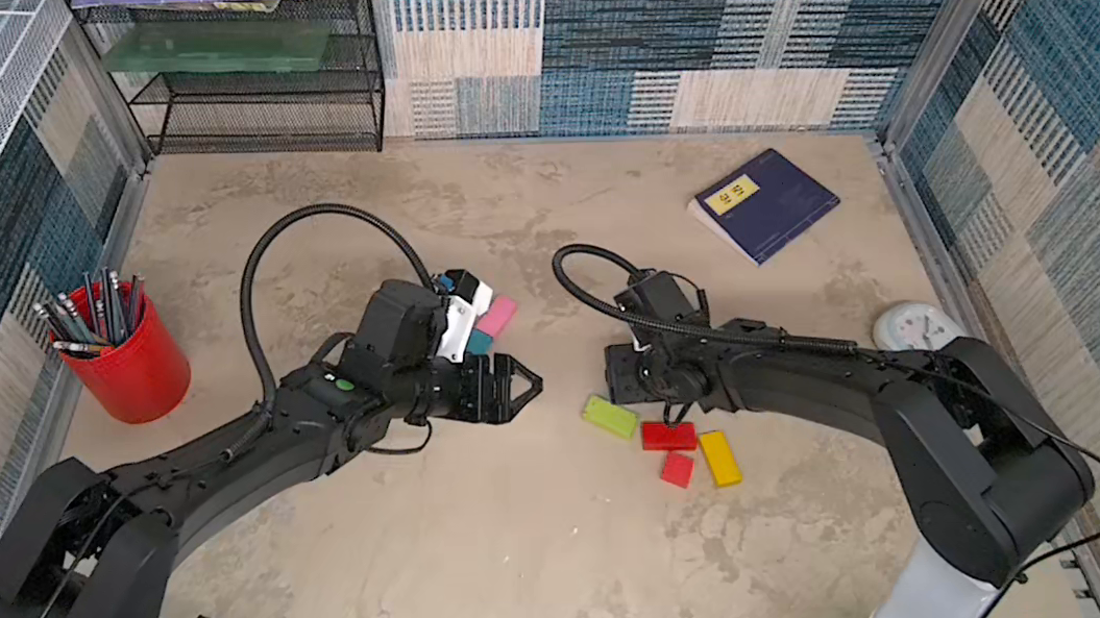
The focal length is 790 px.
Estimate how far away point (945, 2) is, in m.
1.086
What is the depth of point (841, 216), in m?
1.136
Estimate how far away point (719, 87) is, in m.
1.212
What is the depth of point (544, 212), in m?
1.146
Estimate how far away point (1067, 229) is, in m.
0.914
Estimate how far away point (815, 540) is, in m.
0.857
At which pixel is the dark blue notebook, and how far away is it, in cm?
(767, 201), 114.8 cm
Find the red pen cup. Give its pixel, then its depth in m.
(105, 332), 0.903 m
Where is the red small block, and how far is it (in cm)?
(678, 469), 90.5 cm
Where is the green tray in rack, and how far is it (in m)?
(251, 47), 1.029 m
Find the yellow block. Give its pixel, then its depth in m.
(724, 464), 0.902 m
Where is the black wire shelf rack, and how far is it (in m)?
(216, 36), 1.039 m
